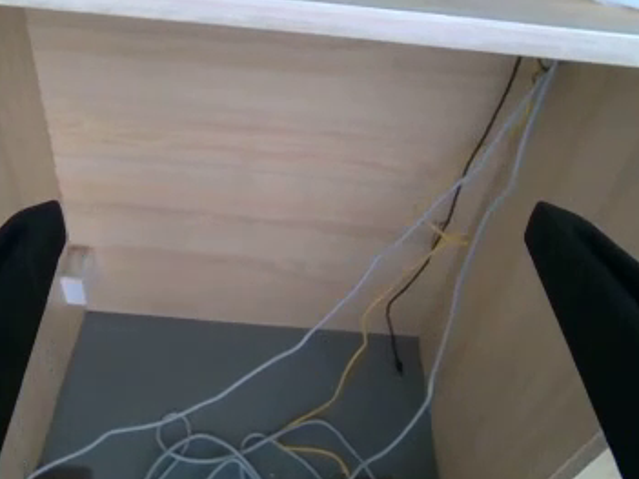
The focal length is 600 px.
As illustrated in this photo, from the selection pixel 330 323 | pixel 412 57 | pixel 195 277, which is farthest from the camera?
pixel 330 323

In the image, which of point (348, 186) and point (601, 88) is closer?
point (601, 88)

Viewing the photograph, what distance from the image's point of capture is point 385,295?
1.255 metres

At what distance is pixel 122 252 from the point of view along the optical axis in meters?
1.136

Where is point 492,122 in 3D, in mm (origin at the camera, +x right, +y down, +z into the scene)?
(264, -178, 962)

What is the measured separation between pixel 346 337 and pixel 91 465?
0.576m

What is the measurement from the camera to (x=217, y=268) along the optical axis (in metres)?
1.186

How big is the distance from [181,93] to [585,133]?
55.5cm

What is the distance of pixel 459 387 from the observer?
3.615ft

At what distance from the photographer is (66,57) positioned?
0.841 metres

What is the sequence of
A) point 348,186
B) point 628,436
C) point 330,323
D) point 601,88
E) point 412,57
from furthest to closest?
point 330,323 > point 348,186 > point 412,57 > point 601,88 > point 628,436

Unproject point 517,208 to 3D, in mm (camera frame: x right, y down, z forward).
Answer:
(297, -45, 944)

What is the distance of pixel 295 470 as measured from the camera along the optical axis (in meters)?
1.128

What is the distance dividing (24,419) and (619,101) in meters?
0.970

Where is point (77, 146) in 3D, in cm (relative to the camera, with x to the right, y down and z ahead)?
(-39.2, -15.0, 95.3)

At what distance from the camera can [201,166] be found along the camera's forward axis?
100.0 centimetres

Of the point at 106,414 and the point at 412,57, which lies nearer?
the point at 412,57

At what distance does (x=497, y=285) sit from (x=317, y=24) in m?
0.766

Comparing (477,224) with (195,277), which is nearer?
(477,224)

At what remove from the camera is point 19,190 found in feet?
2.695

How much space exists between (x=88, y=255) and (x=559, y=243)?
109.3cm

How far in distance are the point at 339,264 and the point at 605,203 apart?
54.2 centimetres

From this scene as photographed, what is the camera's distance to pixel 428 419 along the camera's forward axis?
4.053 feet
